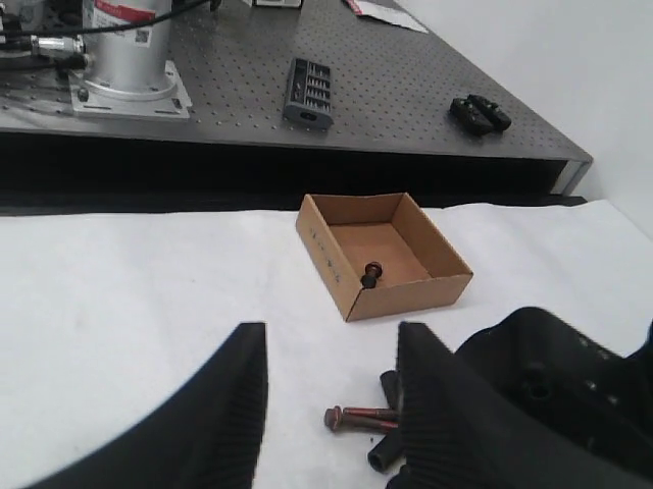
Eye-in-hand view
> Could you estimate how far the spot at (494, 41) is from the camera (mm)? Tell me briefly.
1120 mm, roughly.
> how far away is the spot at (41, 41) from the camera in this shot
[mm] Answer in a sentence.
The depth is 546 mm.
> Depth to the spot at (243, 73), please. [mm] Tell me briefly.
Somewhere near 755 mm.
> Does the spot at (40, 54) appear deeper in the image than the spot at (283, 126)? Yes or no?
no
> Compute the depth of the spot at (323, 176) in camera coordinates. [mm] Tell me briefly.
Around 691 mm.
